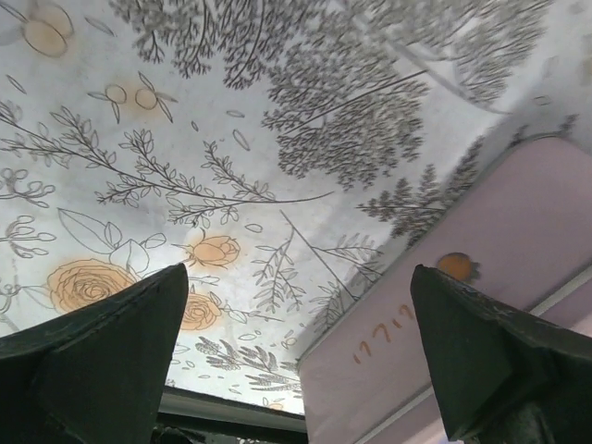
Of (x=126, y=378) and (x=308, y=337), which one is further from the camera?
(x=308, y=337)

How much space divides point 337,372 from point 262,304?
48 millimetres

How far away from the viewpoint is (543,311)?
0.383 feet

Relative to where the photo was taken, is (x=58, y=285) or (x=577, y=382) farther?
(x=58, y=285)

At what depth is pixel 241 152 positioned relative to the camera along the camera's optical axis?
143mm

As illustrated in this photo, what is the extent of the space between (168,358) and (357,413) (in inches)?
3.39

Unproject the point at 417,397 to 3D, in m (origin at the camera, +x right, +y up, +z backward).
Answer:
(0.045, -0.065, -0.145)

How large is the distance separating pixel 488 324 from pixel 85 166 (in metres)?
0.13

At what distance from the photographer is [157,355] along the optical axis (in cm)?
12.0

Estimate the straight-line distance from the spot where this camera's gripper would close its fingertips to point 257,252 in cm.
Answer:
3.0

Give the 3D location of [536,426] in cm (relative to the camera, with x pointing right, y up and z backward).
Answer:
(4.4, -3.7, -7.0)

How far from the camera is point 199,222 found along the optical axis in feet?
0.52

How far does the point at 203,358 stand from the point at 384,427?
0.335 ft

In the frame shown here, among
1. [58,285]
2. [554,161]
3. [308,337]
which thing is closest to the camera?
[554,161]

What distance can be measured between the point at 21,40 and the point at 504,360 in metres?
0.15

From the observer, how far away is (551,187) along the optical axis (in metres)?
0.13

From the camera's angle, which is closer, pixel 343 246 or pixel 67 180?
pixel 67 180

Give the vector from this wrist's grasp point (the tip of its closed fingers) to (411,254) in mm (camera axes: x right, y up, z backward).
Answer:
(50, 6, -29)

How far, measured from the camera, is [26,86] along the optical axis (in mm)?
122

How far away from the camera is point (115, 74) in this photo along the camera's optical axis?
0.403ft

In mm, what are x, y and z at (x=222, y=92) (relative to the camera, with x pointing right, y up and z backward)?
(-24, 42, -130)

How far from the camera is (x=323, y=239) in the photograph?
171 millimetres

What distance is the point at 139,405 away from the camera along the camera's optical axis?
108 mm

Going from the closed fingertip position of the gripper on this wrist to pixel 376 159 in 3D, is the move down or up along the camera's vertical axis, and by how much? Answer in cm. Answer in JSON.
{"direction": "up", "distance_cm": 4.4}

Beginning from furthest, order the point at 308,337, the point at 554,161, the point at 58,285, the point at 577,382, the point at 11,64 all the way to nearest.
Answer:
the point at 308,337 > the point at 58,285 > the point at 554,161 > the point at 11,64 > the point at 577,382

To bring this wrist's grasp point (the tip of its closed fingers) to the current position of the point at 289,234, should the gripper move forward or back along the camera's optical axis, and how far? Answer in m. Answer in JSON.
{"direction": "forward", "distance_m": 0.019}

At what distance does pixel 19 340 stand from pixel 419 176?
0.14 m
